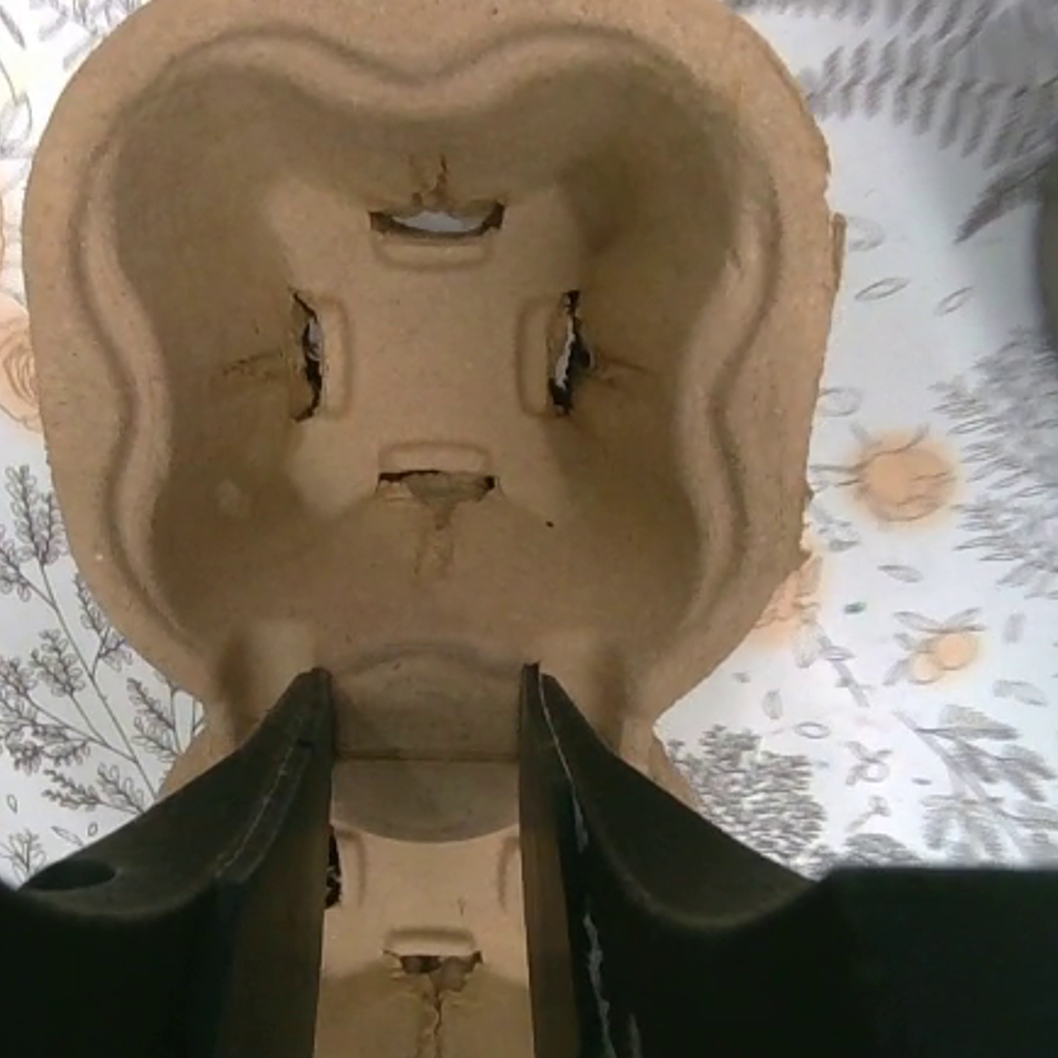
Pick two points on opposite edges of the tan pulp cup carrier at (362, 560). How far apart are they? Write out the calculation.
Real size ≈ 10.3 cm
Endpoints: (79, 560), (798, 560)
Apparent size = 798 - 79 = 719 px
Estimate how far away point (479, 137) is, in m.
0.131
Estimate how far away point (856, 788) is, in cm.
24.2
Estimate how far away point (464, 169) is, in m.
0.143
